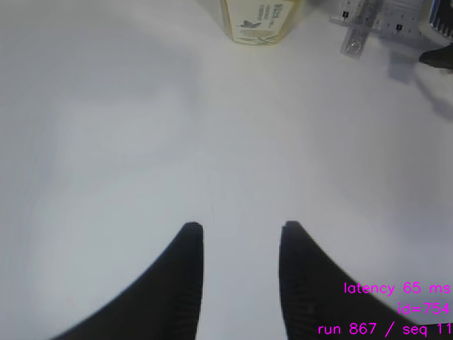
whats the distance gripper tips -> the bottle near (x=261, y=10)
The separation between the fingertips and the bottle near (x=261, y=10) measures 187 mm.
